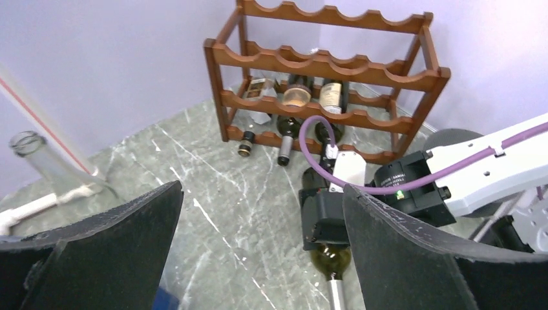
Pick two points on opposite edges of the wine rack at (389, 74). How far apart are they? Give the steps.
Physical size ≈ 43.1 cm
Edges: (209, 72), (441, 91)
Size in pixels = sqrt((441 - 209)^2 + (91 - 72)^2) = 233 px
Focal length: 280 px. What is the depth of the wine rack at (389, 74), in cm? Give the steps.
Distance = focal length * physical size / size in pixels = 280 * 43.1 / 233 = 51.8 cm
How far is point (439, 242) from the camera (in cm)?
7.4
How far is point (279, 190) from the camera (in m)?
0.628
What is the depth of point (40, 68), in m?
0.526
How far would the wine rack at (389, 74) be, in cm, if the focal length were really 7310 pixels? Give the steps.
Distance = focal length * physical size / size in pixels = 7310 * 43.1 / 233 = 1352.2 cm
